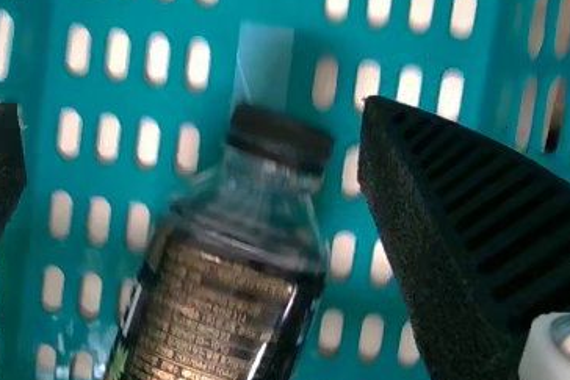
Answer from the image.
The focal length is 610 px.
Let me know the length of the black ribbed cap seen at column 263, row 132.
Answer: 4 cm
